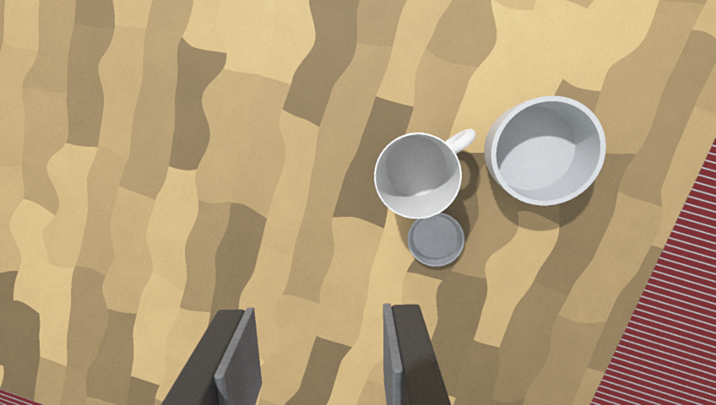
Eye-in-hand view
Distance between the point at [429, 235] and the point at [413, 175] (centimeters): 7
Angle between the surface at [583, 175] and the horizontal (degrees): 88
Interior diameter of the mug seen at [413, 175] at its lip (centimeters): 7
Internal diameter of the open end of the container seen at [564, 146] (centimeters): 9
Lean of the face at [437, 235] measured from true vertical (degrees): 90
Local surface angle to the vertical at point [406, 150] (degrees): 90
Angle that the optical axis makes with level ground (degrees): 77
